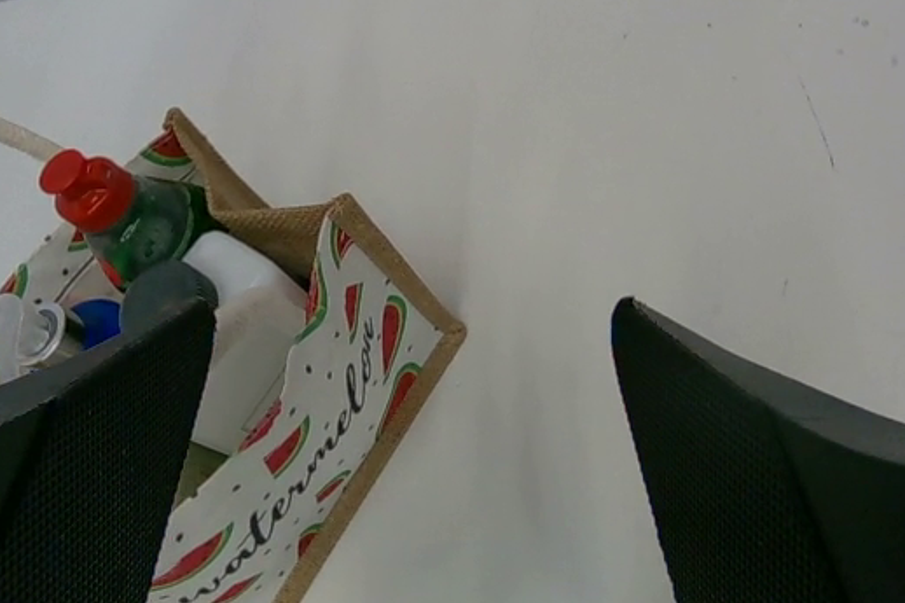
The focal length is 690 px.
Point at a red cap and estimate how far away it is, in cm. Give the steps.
Position in the image: (93, 189)
Edges: (46, 162), (125, 214)
Apparent size = √((125 − 46)² + (214 − 162)²) = 95 px
True size ≈ 3.6 cm
Depth = focal length × true size ÷ apparent size = 690 × 3.6 ÷ 95 = 26.1 cm
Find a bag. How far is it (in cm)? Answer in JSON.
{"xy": [248, 542], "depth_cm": 29.1}
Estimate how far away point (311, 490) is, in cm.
31.8
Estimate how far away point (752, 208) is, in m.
0.372
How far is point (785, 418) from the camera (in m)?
0.086
